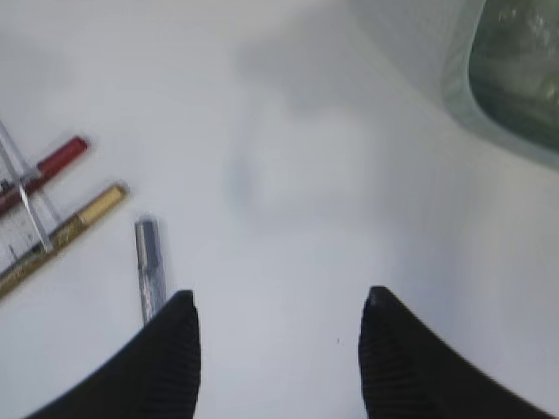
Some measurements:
The surface at <315, 370> appears at a camera distance of 338 millimetres.
The z-distance from the camera to the crinkled plastic sheet seen at <550, 48> is 310 millimetres.
The distance of the crinkled plastic sheet seen at <550, 48> from the surface at <496, 48> is about 33 millimetres.
